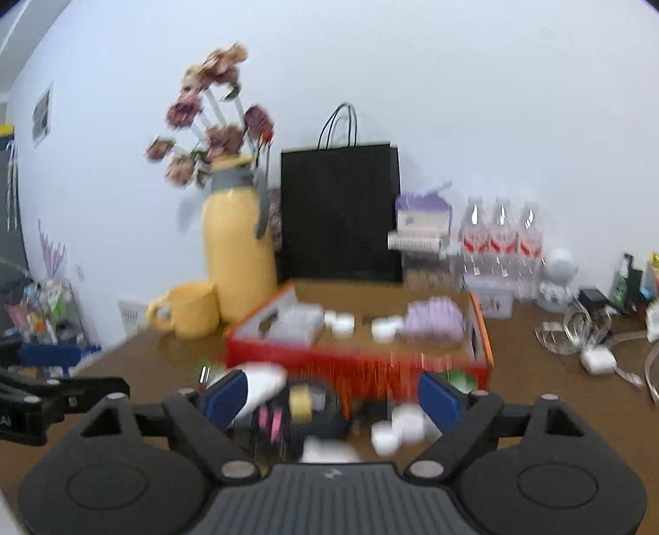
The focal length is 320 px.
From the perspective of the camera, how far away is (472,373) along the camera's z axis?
0.30 meters

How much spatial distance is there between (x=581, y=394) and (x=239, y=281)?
1.920ft

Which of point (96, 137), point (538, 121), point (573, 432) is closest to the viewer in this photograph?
point (573, 432)

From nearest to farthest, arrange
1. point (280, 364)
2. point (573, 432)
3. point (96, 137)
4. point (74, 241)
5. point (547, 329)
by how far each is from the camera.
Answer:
point (573, 432) → point (280, 364) → point (547, 329) → point (96, 137) → point (74, 241)

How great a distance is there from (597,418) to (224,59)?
753 millimetres

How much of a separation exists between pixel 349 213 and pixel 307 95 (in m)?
0.33

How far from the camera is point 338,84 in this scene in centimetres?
66.4

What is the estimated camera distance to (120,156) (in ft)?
3.26

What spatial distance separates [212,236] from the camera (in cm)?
56.4

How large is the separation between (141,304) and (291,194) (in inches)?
34.88

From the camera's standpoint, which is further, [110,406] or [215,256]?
[215,256]

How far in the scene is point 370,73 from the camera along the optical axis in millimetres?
630

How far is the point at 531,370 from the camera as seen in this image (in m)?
0.37

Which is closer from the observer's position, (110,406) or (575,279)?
(110,406)

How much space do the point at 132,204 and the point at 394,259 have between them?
0.98m

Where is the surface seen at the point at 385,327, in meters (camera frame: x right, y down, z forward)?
(0.090, 0.096, 0.506)

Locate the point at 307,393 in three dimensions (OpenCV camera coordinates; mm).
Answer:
(-24, 134, 324)

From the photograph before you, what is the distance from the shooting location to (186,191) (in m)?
0.91

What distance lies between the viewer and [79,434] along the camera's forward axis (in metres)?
0.05

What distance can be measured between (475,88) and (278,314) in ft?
2.00

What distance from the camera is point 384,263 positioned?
24.91 inches

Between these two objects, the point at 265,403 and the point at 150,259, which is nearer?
the point at 265,403

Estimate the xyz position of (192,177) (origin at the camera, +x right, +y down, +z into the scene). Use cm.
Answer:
(-30.7, -20.9, 66.0)
